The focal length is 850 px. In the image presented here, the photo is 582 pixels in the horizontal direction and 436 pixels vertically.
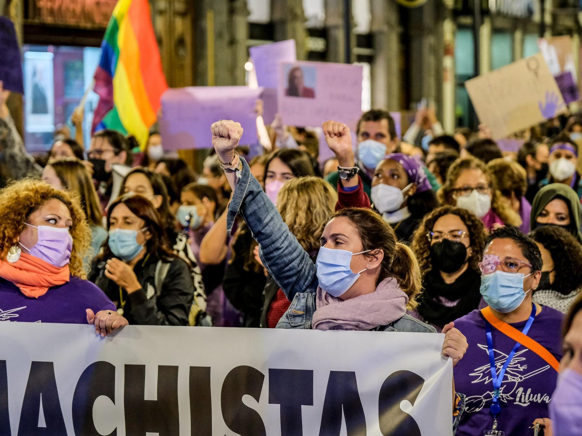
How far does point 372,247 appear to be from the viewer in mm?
3416

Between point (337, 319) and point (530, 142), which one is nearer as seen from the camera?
point (337, 319)

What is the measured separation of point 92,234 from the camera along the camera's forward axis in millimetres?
5092

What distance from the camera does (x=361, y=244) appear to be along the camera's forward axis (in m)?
3.41

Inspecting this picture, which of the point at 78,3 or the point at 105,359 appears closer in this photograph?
the point at 105,359

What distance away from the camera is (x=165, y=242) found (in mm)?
4997

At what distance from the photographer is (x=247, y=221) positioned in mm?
3428

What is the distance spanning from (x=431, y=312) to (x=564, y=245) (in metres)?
0.81

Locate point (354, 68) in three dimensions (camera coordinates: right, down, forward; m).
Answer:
(0.65, -1.54, 8.76)

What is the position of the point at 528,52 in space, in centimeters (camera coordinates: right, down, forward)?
(1021, -712, 3657)

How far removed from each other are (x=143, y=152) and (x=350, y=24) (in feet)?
12.3

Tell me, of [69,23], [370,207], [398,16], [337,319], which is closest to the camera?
[337,319]

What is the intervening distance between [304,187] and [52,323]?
1495mm

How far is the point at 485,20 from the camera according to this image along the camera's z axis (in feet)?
110

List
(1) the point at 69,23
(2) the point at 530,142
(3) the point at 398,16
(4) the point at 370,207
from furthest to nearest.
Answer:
1. (3) the point at 398,16
2. (1) the point at 69,23
3. (2) the point at 530,142
4. (4) the point at 370,207

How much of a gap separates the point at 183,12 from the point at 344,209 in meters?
19.4

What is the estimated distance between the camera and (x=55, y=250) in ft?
12.8

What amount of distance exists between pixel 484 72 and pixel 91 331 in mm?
31484

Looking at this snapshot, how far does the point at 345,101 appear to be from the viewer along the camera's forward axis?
28.6 ft

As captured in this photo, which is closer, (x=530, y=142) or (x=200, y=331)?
(x=200, y=331)

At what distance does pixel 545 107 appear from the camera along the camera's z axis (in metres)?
9.86

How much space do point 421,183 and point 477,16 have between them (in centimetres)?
1315

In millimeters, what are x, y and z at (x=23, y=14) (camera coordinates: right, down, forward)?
(-5829, -4449, 18678)
